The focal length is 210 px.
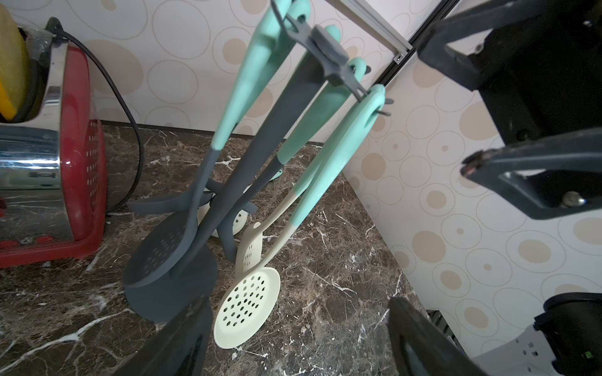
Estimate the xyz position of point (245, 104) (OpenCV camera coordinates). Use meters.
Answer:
(-0.035, -0.052, 0.140)

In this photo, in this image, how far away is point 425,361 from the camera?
0.224ft

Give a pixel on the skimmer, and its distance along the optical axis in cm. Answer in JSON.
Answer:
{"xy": [248, 302], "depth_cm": 29.5}

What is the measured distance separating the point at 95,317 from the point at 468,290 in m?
0.904

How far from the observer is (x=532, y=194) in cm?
11.0

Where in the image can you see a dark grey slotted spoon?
(163,254)

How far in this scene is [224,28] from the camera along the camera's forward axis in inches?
17.69

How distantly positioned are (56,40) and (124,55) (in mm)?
156

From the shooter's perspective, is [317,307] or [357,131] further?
[317,307]

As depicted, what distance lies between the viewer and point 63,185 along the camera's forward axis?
22.7cm

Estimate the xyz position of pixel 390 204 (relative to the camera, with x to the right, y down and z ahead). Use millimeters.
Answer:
(358, 62, 820)

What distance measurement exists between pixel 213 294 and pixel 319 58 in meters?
0.403

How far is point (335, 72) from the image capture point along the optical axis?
11.0 centimetres

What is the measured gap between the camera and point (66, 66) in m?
0.261

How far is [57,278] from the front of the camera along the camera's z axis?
29.1 centimetres

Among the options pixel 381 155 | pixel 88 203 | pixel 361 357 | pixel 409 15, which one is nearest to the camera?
pixel 88 203

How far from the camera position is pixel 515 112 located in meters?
0.141

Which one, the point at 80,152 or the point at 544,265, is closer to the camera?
the point at 80,152

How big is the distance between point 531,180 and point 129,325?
458 mm
